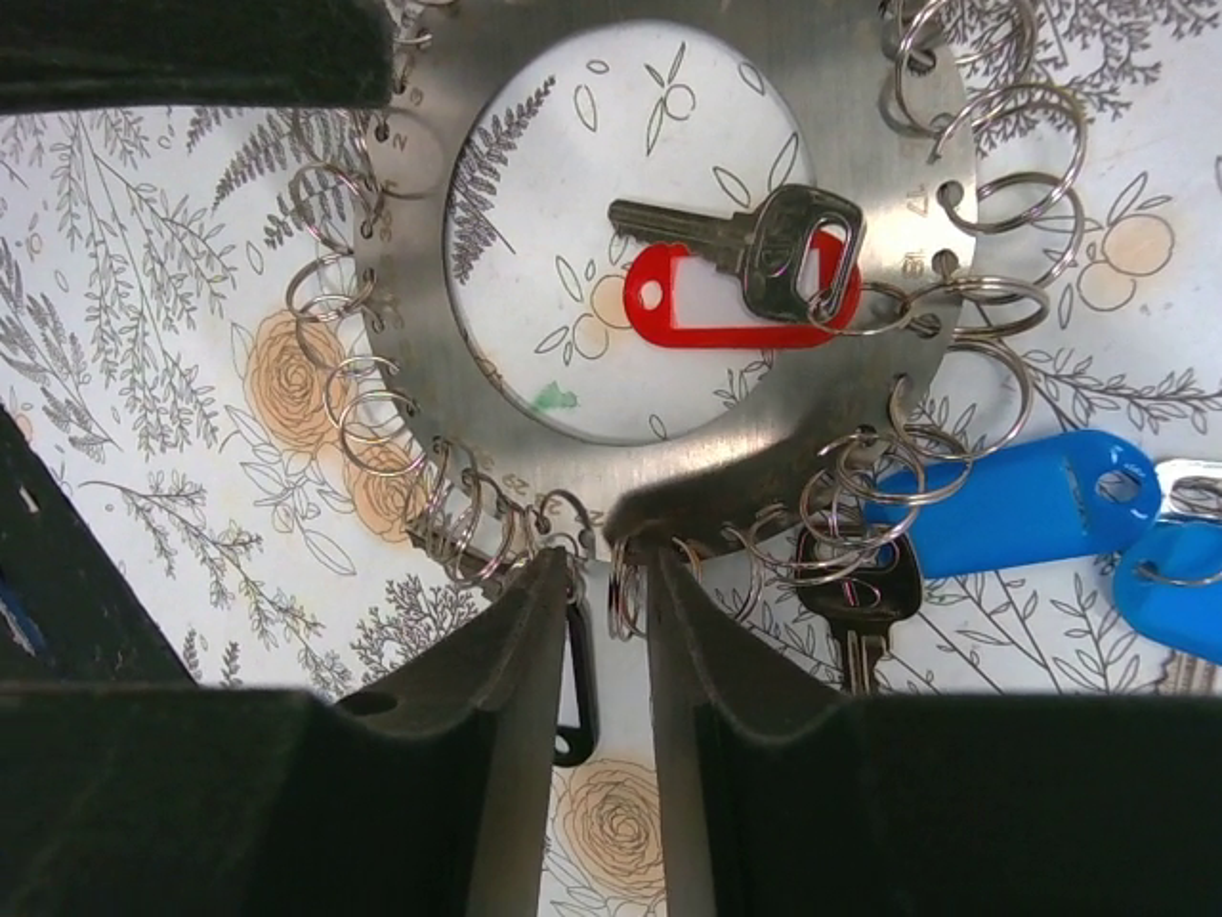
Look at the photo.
Suppose a hand passes sideways just in front of the lens, blocking the blue-tagged key at (1041, 501) later than the red key at (655, 266). From which side, left or right, did it enter?
Answer:
left
If the frame were rotated by one half-turn, where would the blue-tagged key at (1041, 501) sit relative to the red key at (655, 266), left or right?
Answer:
left
